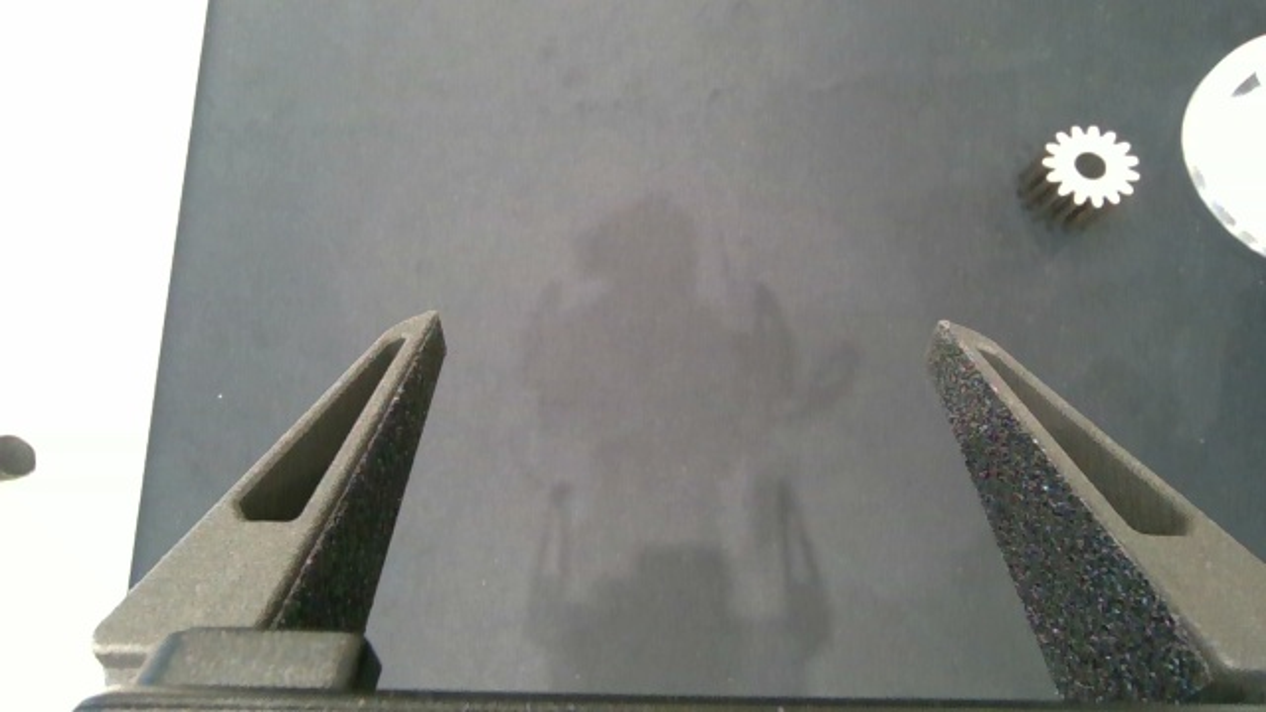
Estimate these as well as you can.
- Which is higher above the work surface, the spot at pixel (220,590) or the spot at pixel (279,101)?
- It's the spot at pixel (220,590).
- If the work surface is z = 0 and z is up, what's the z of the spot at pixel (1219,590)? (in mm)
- It's 230 mm up.
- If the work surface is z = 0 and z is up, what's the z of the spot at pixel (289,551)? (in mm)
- It's 234 mm up.
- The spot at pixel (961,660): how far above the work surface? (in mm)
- Its height is 0 mm.
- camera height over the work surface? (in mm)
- The camera is at 307 mm.
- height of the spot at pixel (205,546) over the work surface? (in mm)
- It's 235 mm up.
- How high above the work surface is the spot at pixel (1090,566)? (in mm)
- Its height is 221 mm.
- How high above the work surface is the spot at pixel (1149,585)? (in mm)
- Its height is 230 mm.
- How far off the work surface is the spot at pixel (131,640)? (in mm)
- It's 242 mm up.
